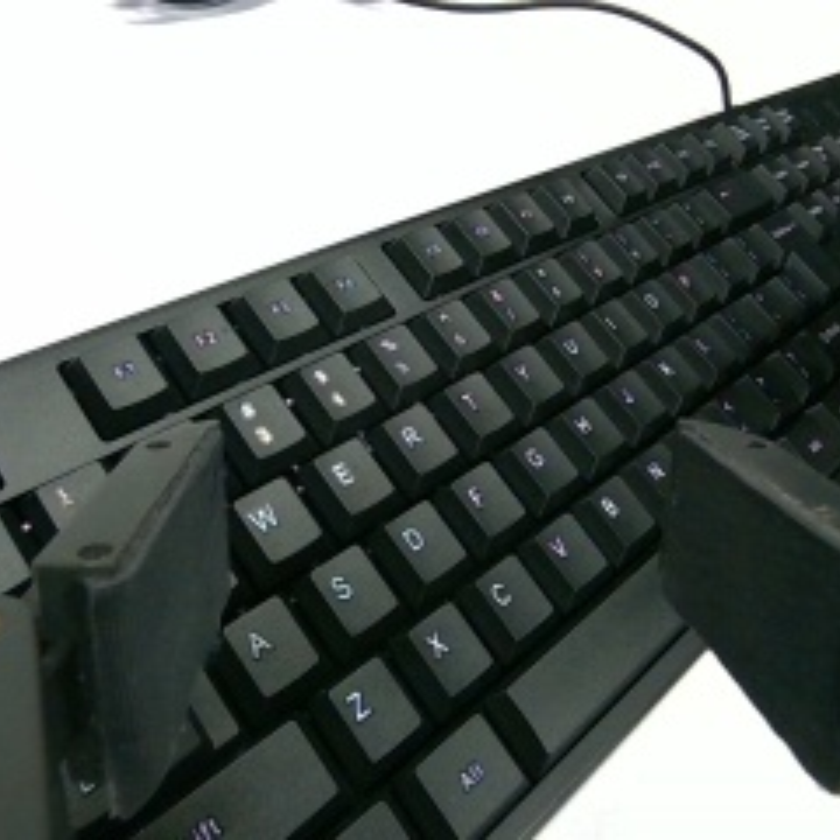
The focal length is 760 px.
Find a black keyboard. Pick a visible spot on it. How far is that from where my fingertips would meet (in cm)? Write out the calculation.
Where the fingertips would meet: at (454, 464), depth ≈ 11.2 cm
Black keyboard: at (449, 372), depth ≈ 17.6 cm
Ahead = object depth - fingertip depth = 17.6 - 11.2 = 6.4 cm
Right of the fingertips ≈ 0.5 cm
Down from the fingertips ≈ -1.7 cm
Total distance = √(ahead² + right² + down²) = √(6.4² + 0.5² + (-1.7)²) = 6.6 cm
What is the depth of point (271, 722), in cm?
12.8
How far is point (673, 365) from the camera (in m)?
0.201
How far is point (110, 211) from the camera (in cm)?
19.3
